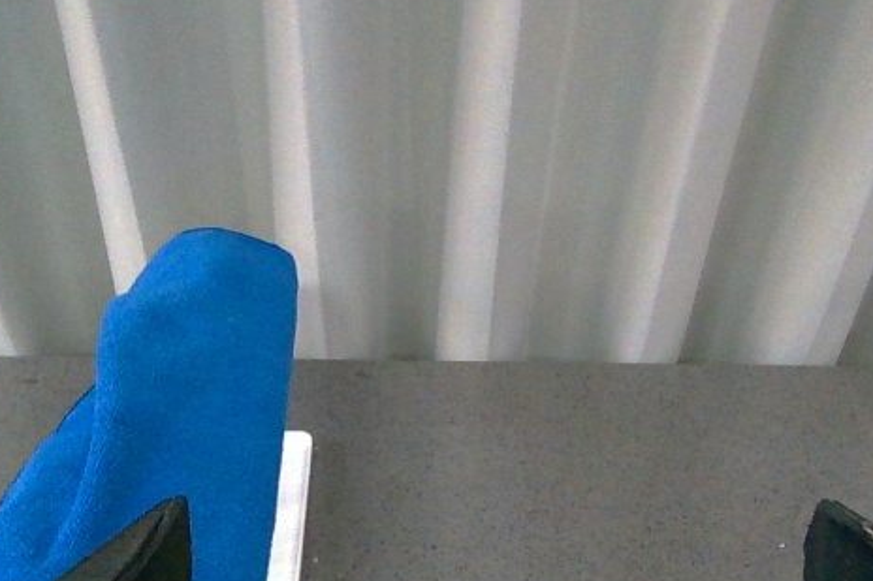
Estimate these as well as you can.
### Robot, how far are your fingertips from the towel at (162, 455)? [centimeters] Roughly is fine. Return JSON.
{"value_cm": 24}

